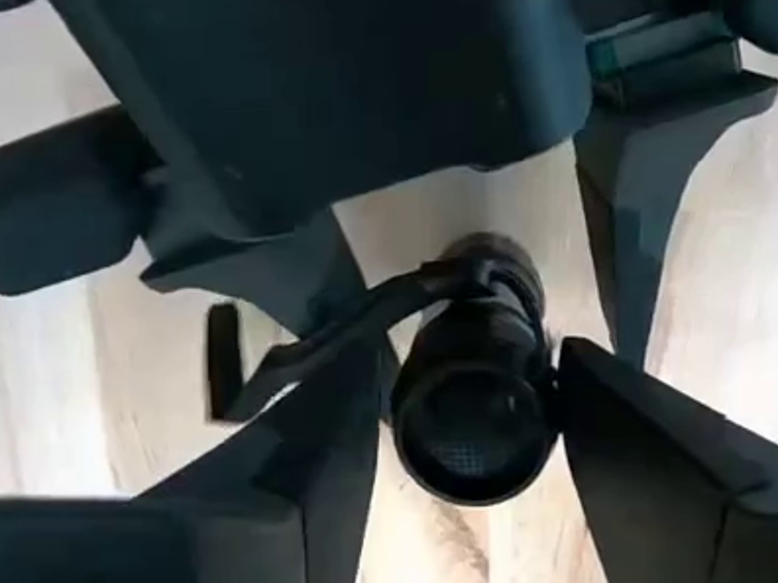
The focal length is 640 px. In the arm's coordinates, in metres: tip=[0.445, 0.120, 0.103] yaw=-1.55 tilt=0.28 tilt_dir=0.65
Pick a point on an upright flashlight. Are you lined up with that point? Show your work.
Upright flashlight: at (472, 387)
Going straight down, the gripper lands at: (488, 373)
Offset right in the picture ≈ -0.002 m
Offset up in the picture ≈ 0.002 m
Picture right, in the arm's axes = (cos(yaw), sin(yaw)) = (cos(-1.55), sin(-1.55)) = (0.021, -1.000)
Picture up, in the arm's axes = (-sin(yaw), cos(yaw)) = (1.000, 0.021)
Move = offset right × picture right + offset up × picture up = -0.002 × (0.021, -1.000) + 0.002 × (1.000, 0.021) = (0.002, 0.002) m
Target = tip + move = (0.445, 0.120) + (0.002, 0.002) = (0.447, 0.122) m
Distance to move = √(0.002² + 0.002²) = 0.003 m
Lined up (within 0.02 m)? 0.003 < 0.02, so yes
